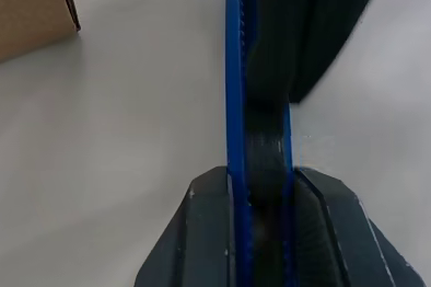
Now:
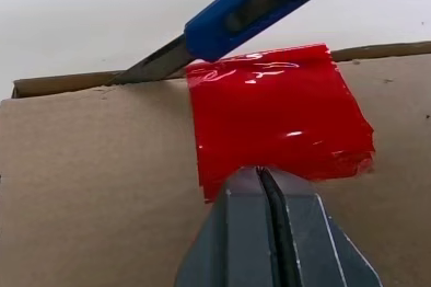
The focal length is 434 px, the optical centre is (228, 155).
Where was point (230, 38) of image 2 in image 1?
out of view
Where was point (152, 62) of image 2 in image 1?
out of view
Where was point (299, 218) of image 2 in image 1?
on the gripper
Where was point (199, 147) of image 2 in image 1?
out of view
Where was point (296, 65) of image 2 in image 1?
out of view
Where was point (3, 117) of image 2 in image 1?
out of view
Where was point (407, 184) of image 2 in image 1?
out of view
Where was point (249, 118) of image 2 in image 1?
out of view
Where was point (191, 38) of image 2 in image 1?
out of view
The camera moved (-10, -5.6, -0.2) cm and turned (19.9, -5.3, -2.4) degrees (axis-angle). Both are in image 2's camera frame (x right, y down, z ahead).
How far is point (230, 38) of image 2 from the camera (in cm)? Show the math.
Match in image 1: out of view, so can't triangulate
Estimated depth ≈ 12.4 cm
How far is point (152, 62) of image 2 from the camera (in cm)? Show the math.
Match in image 1: out of view, so can't triangulate
Estimated depth ≈ 13.1 cm
